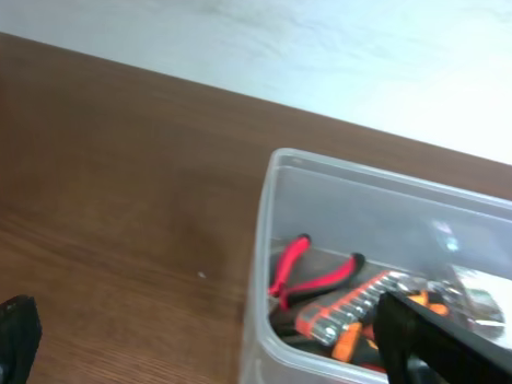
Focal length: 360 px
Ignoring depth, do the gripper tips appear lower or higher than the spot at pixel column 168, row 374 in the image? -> higher
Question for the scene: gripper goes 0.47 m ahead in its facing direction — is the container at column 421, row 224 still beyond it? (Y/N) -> N
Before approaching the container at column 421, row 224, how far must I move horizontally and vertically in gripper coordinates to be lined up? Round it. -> 19 cm right and 10 cm down
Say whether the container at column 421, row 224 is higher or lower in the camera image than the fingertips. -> higher
